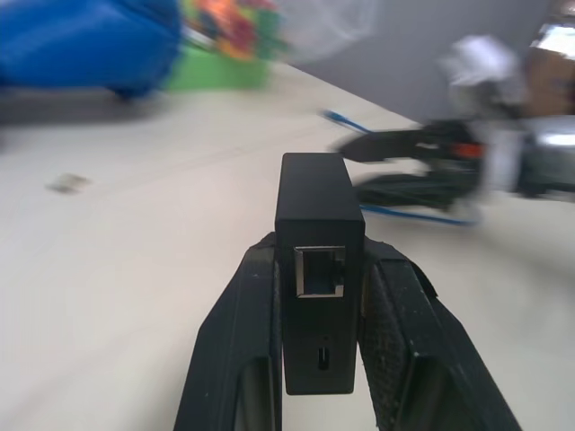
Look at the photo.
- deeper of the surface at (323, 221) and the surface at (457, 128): the surface at (457, 128)
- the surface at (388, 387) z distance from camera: 66 millimeters
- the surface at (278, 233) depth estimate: 79 millimeters
